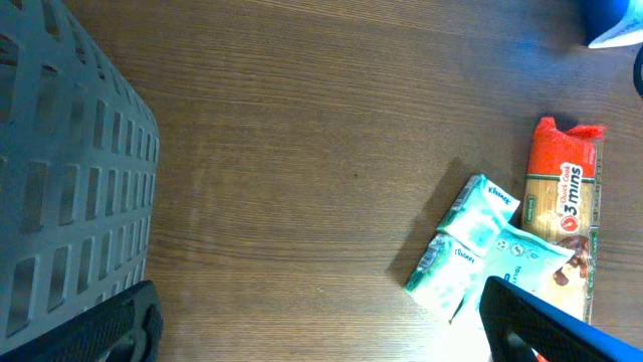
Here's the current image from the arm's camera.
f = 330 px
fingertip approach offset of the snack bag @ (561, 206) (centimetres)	24.3
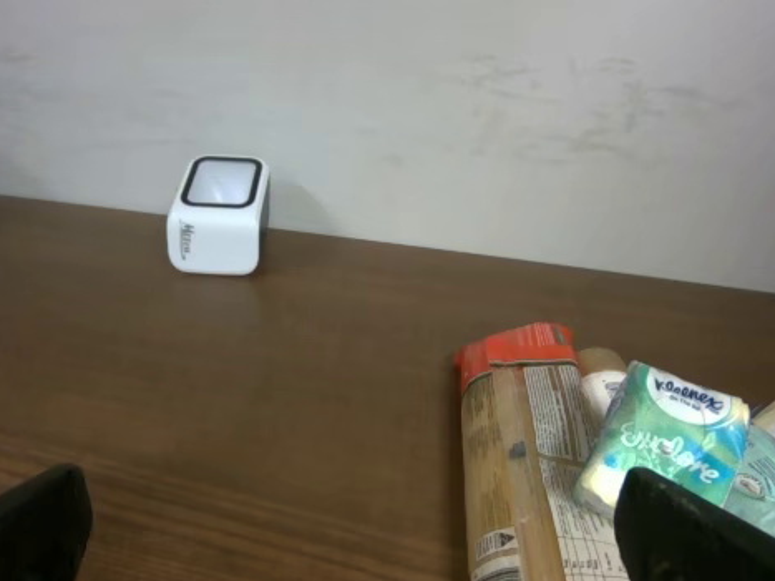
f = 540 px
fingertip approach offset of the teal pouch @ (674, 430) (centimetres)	12.5
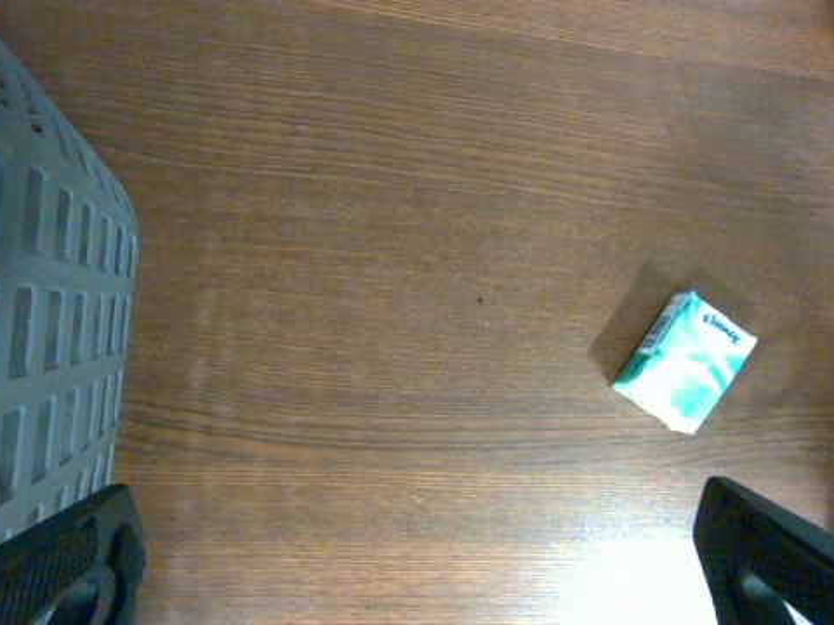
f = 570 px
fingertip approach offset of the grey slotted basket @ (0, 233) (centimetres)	7.2
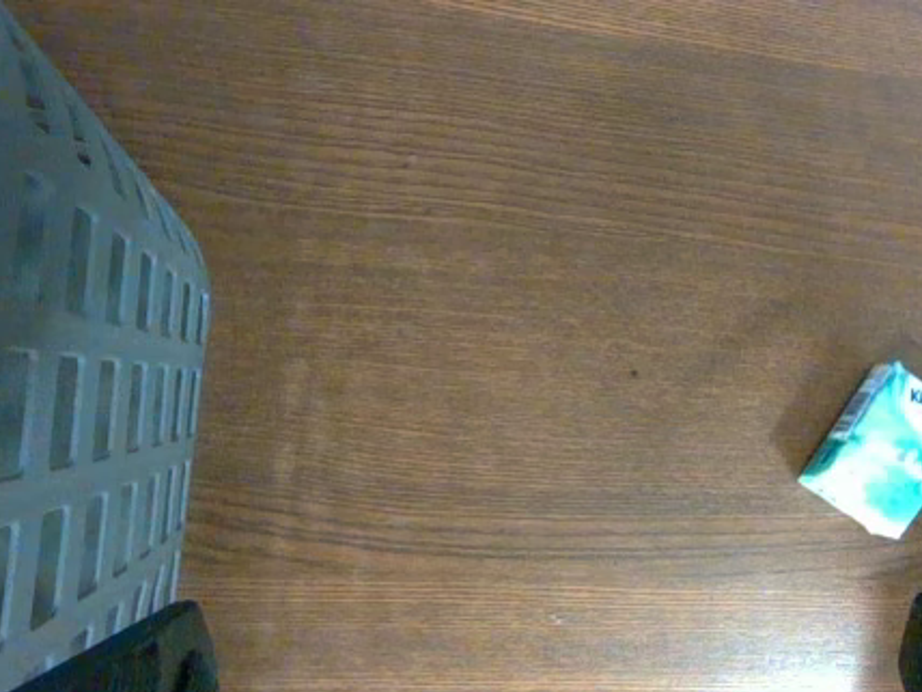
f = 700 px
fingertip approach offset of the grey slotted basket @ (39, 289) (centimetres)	7.2
